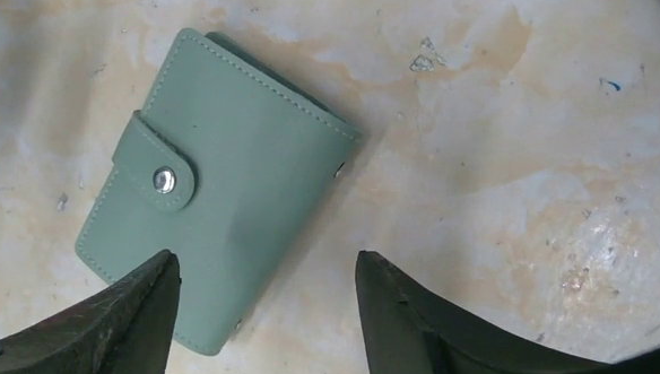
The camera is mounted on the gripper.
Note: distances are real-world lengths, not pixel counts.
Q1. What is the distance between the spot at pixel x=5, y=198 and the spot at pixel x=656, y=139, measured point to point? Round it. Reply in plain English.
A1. Estimated: 27 cm.

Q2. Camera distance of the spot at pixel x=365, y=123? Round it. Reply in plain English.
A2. I'd say 18 cm.

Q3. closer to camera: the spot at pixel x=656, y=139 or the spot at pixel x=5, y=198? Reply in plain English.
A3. Closer: the spot at pixel x=656, y=139

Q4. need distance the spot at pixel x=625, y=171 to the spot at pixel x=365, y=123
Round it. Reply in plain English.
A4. It comes to 8 cm.

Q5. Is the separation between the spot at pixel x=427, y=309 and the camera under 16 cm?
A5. Yes.

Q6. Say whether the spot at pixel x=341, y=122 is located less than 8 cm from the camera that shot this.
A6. No.

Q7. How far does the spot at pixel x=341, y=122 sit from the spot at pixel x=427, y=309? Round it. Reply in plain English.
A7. About 8 cm, straight-line.

